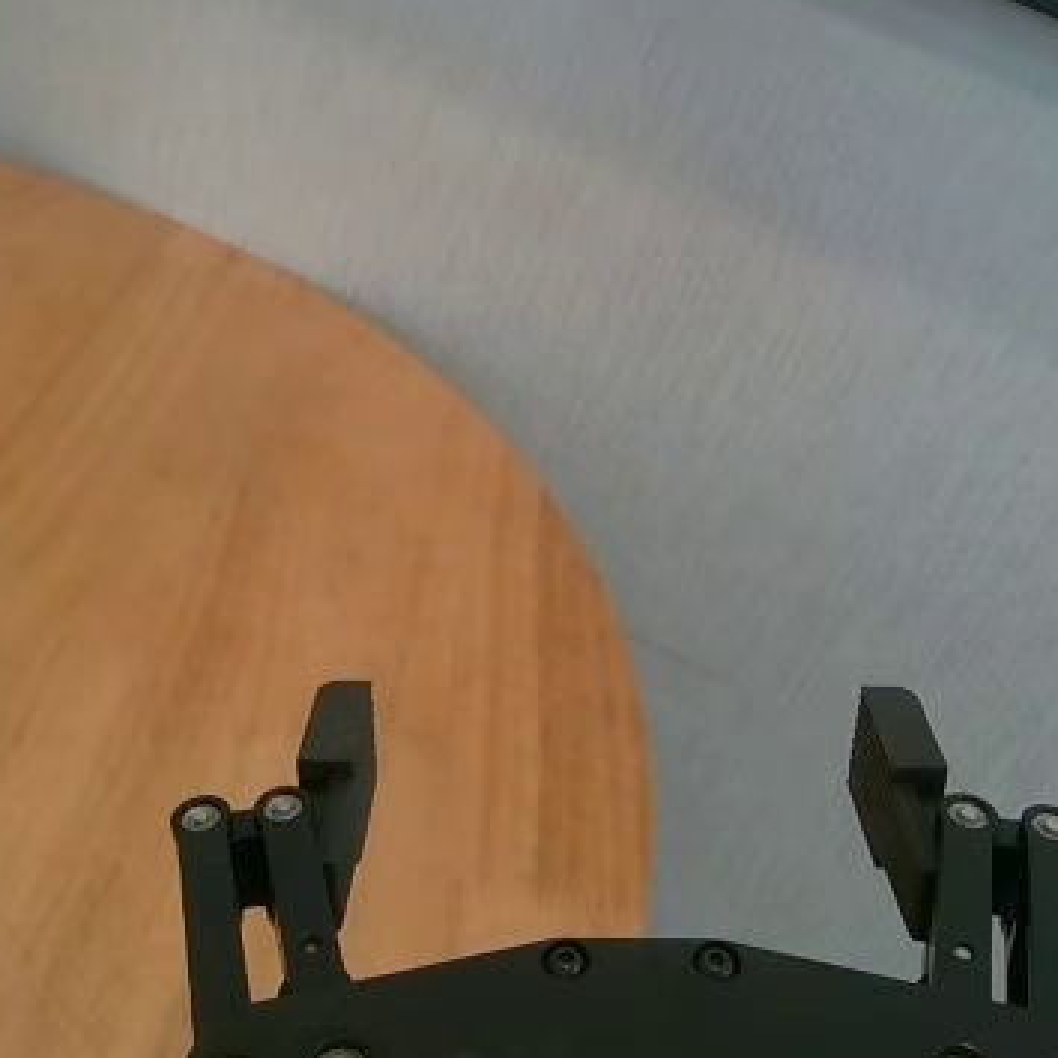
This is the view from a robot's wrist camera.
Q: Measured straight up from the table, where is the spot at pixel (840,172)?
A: 14.8 cm.
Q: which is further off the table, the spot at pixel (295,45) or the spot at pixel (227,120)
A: The spot at pixel (295,45).
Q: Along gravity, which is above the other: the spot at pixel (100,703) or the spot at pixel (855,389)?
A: The spot at pixel (855,389).
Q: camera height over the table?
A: 25.3 cm.
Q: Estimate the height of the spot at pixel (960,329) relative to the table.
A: 10.5 cm.
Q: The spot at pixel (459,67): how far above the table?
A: 12.7 cm.
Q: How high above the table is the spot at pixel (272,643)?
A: 0.0 cm.
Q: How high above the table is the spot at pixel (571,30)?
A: 16.1 cm.
